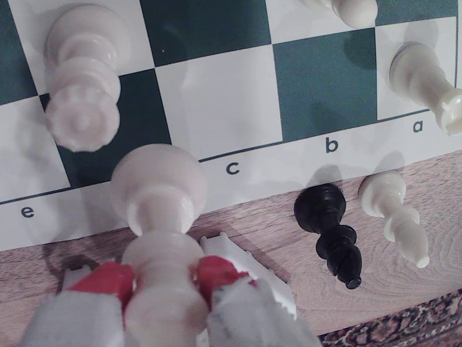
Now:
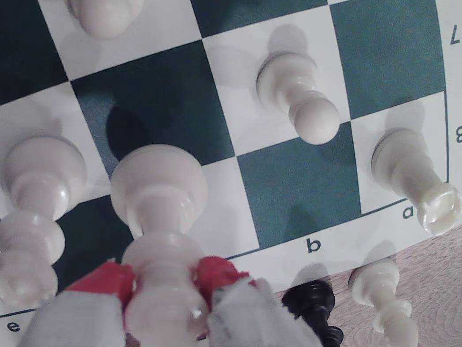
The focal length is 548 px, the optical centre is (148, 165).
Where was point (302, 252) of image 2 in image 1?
[320, 151]
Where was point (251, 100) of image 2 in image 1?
out of view
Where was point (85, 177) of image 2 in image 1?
[131, 47]
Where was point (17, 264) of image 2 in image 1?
[84, 98]
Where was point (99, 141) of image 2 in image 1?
[147, 14]
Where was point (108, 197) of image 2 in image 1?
[152, 71]
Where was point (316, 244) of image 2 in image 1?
[334, 144]
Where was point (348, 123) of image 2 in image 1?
[373, 29]
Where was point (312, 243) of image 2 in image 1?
[330, 142]
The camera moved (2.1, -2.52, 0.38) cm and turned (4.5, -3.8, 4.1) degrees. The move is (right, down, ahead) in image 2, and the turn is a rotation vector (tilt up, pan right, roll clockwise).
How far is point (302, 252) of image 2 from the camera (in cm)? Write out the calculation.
In image 1: (320, 151)
Lens distortion: too large to triangulate
Depth by eye ≈ 17.8 cm
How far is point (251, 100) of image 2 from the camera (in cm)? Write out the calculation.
In image 1: out of view, so can't triangulate
Depth by eye ≈ 15.0 cm
